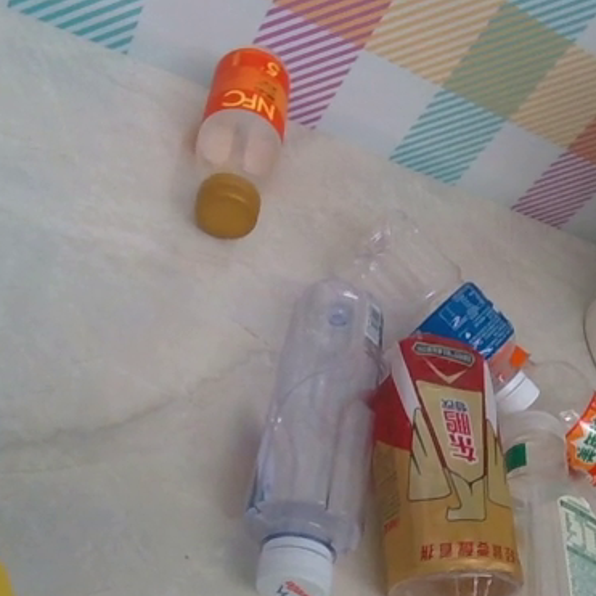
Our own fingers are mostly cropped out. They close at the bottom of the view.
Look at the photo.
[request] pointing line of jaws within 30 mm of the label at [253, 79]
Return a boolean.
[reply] false
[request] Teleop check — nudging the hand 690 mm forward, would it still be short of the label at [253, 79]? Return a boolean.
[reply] false
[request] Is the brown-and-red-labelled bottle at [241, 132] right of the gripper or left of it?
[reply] left
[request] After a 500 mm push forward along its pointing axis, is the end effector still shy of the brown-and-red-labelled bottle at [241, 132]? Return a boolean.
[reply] false
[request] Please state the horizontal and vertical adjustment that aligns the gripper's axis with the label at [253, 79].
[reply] 48 mm to the left, 53 mm up
